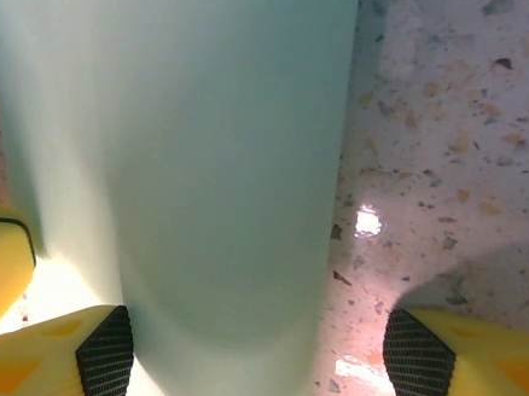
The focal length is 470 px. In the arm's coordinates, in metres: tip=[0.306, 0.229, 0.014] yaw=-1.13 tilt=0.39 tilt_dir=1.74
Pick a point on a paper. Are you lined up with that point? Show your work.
Paper: pixel (170, 100)
Where the gripper would land: (263, 328)
Gap right in the picture ≈ -0.015 m
Gap up in the picture ≈ 0.045 m
Picture right, in the arm's axes = (cos(yaw), sin(yaw)) = (cos(-1.13), sin(-1.13)) = (0.427, -0.904)
Picture up, in the arm's axes = (-sin(yaw), cos(yaw)) = (0.904, 0.427)
Move = gap right × picture right + gap up × picture up = -0.015 × (0.427, -0.904) + 0.045 × (0.904, 0.427) = (0.034, 0.033) m
Target = tip + move = (0.306, 0.229) + (0.034, 0.033) = (0.340, 0.262) m
Distance to move = √(0.034² + 0.033²) = 0.047 m
Lined up (within 0.02 m)? 0.047 ≥ 0.02, so no
